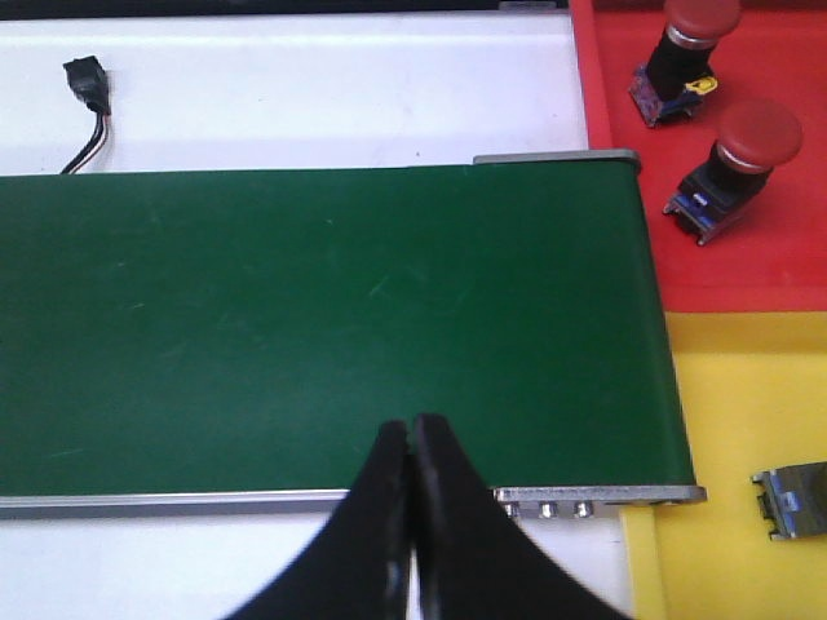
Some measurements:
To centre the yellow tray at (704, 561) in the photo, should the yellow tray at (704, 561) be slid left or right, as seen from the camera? Left
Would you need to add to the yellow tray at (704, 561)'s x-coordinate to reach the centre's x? No
